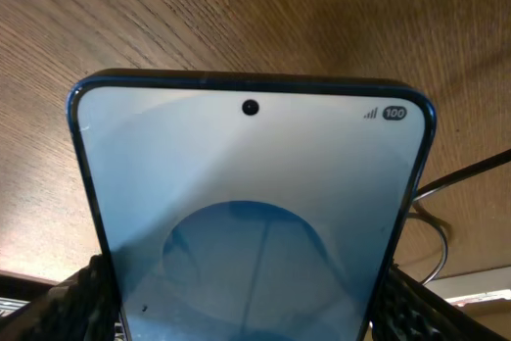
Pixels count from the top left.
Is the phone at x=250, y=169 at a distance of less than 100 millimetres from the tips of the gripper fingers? yes
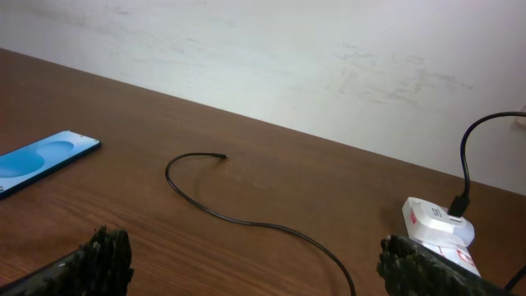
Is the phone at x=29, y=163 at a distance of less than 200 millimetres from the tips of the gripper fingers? no
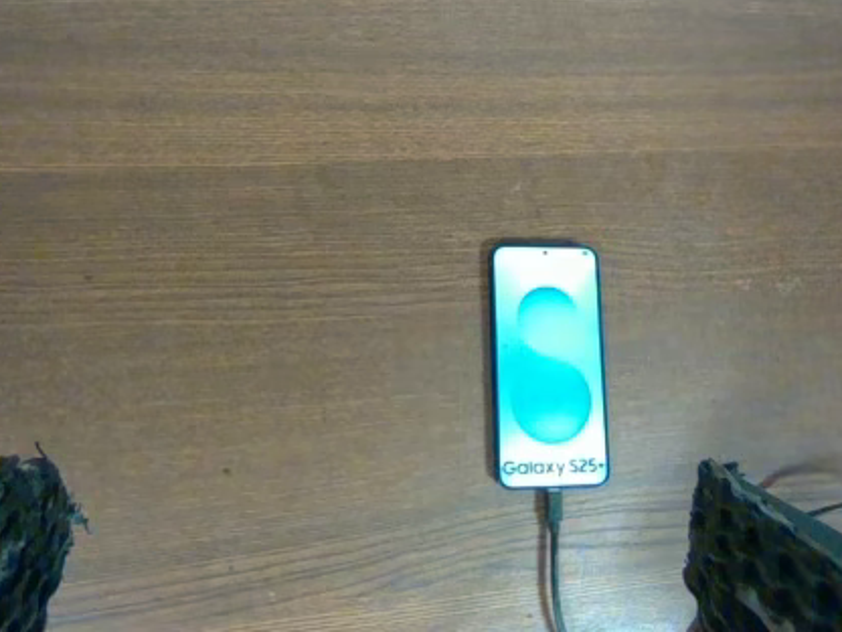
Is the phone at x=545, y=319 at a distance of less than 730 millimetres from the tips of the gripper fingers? yes
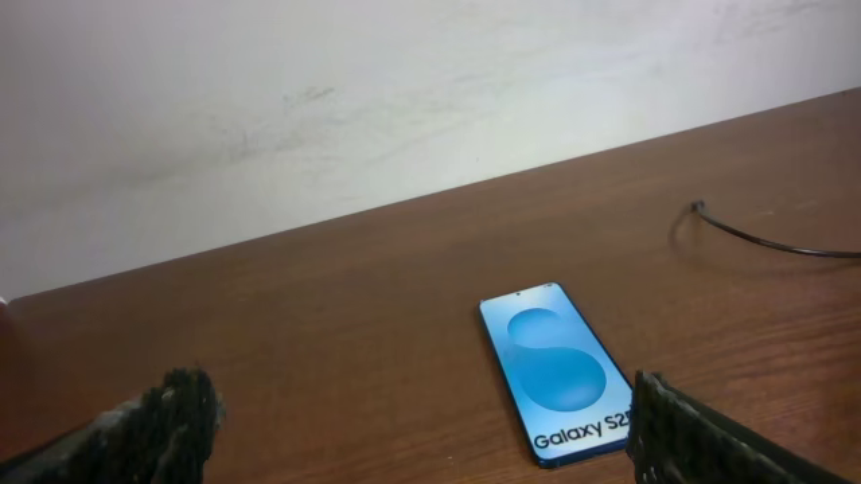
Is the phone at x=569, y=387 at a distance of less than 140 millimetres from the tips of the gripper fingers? no
